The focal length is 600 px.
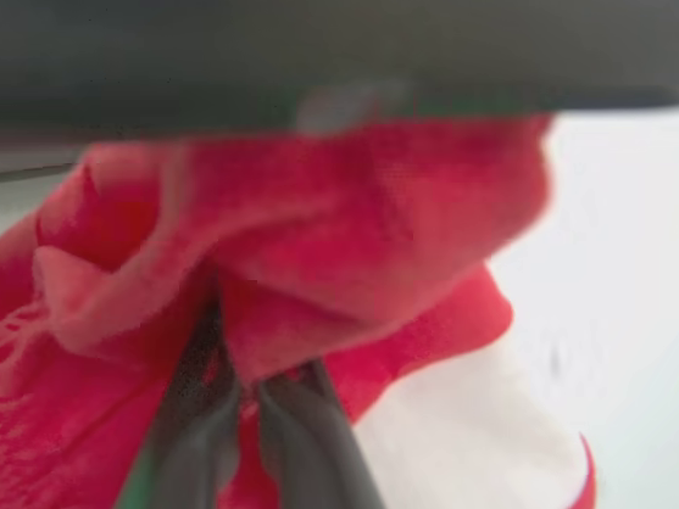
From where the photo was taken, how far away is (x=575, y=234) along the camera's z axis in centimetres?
65.3

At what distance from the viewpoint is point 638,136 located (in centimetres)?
59.8

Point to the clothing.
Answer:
(315, 216)

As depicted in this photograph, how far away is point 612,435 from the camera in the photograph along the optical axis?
636 mm

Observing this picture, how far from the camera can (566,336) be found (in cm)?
67.0

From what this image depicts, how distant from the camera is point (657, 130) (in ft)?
1.916
